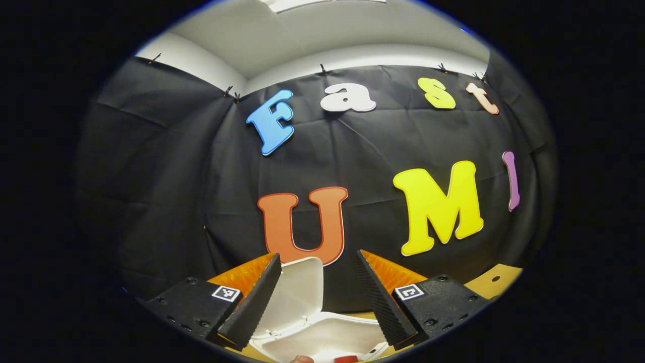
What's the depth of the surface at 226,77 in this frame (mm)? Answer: roughly 1105 millimeters
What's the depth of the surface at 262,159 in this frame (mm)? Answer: roughly 539 millimeters
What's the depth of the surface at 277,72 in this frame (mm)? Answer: roughly 1326 millimeters
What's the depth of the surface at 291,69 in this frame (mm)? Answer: roughly 1292 millimeters
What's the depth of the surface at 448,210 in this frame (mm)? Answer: roughly 391 millimeters
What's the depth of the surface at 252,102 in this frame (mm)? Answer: roughly 636 millimeters
